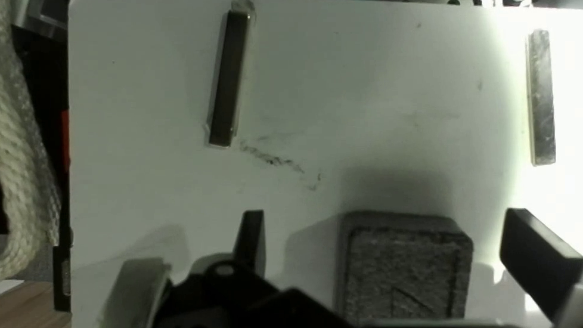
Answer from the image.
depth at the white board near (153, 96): 205 millimetres
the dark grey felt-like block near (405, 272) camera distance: 173 millimetres
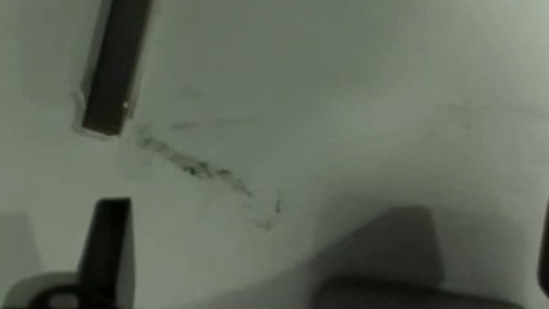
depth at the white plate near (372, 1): 182 millimetres
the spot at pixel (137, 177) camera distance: 187 millimetres
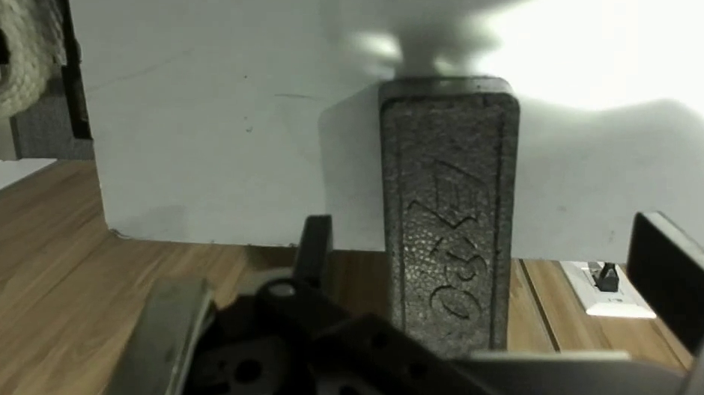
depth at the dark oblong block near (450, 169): 197 millimetres
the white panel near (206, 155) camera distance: 243 millimetres
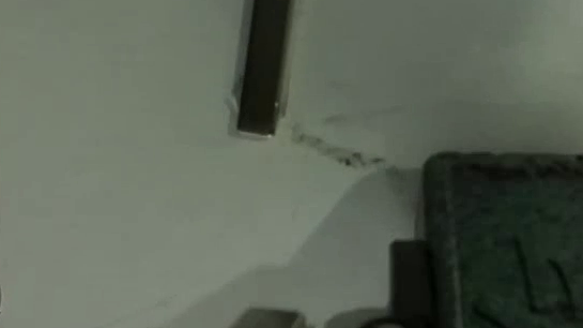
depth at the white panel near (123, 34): 215 millimetres
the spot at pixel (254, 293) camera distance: 213 millimetres
